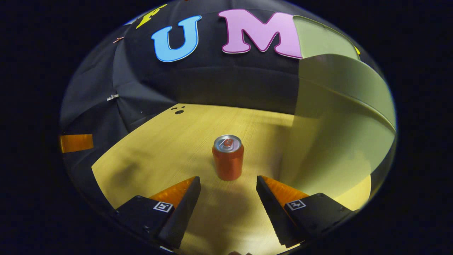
Does the can located at x=228, y=147 have a width larger than 0.04 metres? Format: JSON Answer: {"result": true}
How far away from the viewer does the can located at x=228, y=147 sit? Give it in meters. Format: JSON Answer: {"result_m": 0.204}
